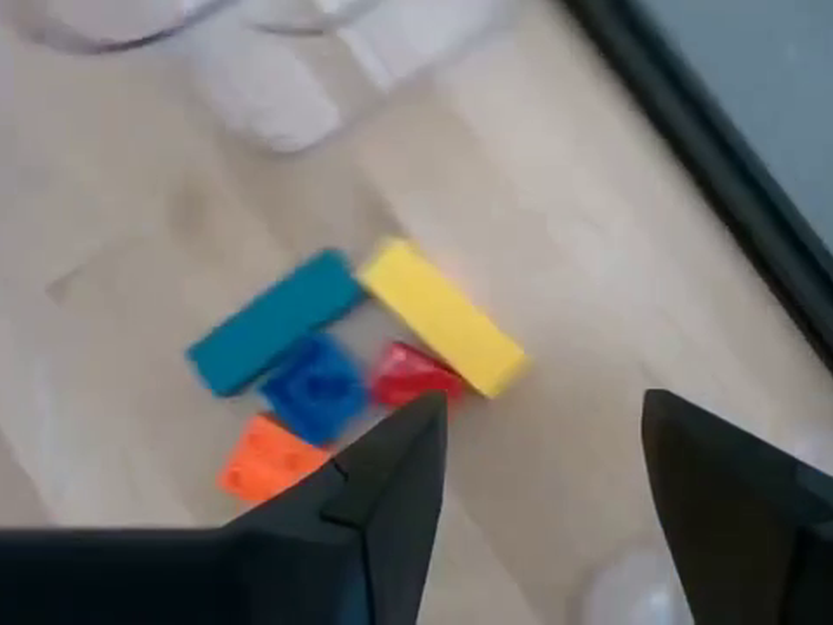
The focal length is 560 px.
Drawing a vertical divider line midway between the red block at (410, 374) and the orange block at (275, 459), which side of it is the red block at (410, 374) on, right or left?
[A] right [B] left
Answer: [A]
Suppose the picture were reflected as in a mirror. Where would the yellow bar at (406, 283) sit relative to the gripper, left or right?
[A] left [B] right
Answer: [B]
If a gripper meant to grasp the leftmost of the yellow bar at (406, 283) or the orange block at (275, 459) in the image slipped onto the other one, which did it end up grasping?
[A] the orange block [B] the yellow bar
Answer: [B]
